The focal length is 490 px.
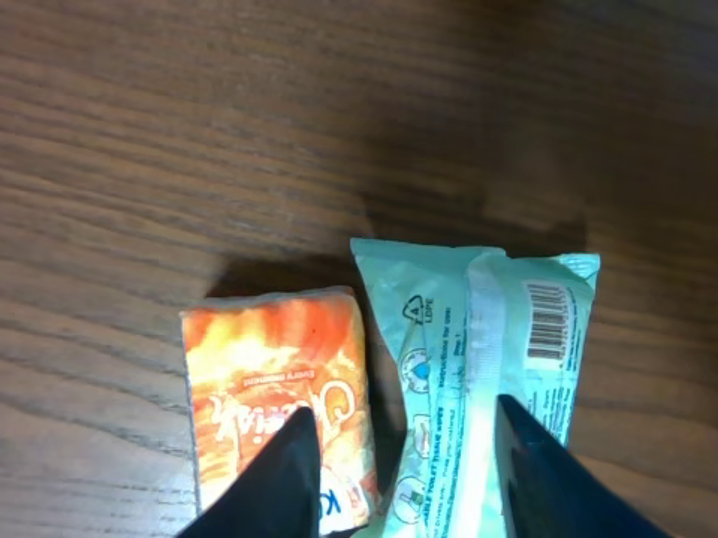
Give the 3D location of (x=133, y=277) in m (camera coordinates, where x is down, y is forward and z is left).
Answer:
(0.003, 0.165, 0.074)

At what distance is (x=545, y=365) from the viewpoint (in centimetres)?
13.4

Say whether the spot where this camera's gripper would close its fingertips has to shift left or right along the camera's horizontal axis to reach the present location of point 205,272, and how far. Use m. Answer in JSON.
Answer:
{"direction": "left", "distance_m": 0.058}

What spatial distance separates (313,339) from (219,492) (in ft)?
0.173

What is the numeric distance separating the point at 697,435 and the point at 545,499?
0.162 meters

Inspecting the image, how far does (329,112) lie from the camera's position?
0.539ft

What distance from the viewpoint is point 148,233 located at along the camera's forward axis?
165 mm

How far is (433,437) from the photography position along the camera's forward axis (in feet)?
0.428

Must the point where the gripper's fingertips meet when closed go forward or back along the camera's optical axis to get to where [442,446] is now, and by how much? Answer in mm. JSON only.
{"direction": "forward", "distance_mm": 36}

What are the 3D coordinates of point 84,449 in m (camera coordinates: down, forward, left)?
(0.061, 0.169, 0.092)

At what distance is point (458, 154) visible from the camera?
0.167 m

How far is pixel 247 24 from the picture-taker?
161mm

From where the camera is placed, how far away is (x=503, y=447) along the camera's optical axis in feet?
0.278

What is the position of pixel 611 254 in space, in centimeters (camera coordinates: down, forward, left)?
(-0.5, 17.4, -9.4)

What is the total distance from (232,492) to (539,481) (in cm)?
4.1

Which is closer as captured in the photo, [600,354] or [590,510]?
[590,510]

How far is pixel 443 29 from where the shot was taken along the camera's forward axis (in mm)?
163

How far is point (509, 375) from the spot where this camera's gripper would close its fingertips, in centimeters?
5.2

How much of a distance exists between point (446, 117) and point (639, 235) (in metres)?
0.085

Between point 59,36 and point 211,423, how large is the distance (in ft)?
0.429

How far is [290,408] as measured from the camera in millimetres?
143

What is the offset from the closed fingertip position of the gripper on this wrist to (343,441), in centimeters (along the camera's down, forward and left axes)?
(1.7, 5.1, 1.1)

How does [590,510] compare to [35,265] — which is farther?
[35,265]

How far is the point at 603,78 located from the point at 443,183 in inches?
2.75
